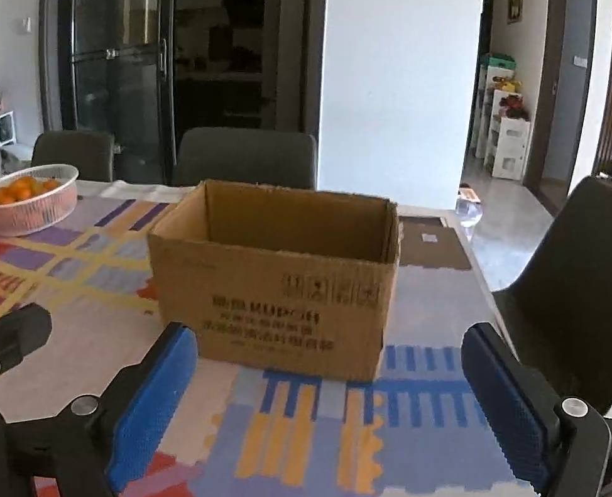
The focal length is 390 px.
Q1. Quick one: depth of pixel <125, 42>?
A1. 154.0 centimeters

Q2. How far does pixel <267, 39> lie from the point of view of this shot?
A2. 156.9 centimeters

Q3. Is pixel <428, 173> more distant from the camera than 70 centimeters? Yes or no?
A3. yes

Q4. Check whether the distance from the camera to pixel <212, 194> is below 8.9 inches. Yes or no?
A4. no

